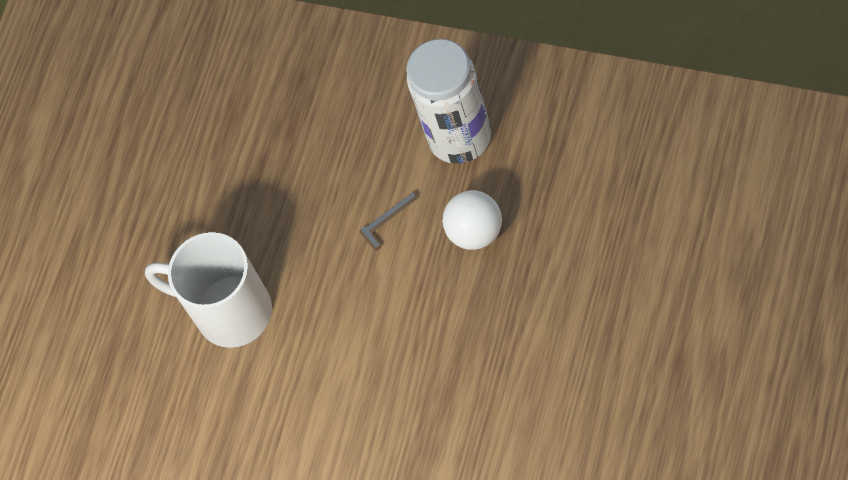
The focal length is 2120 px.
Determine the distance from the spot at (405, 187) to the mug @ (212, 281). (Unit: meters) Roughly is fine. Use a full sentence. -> Between the spot at (405, 187) and the mug @ (212, 281), the distance is 0.2 m.
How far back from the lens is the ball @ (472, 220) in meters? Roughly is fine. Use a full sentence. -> The estimated depth of the ball @ (472, 220) from the camera is 2.0 m.
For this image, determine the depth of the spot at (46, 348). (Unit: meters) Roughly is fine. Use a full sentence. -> The depth at the spot at (46, 348) is 2.1 m.
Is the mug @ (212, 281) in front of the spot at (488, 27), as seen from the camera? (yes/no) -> yes
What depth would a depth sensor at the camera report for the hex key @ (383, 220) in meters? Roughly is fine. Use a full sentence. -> The camera is separated from the hex key @ (383, 220) by 2.1 m.
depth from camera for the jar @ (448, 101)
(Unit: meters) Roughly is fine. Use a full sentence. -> Seen from the camera, the jar @ (448, 101) lies at a depth of 2.0 m.
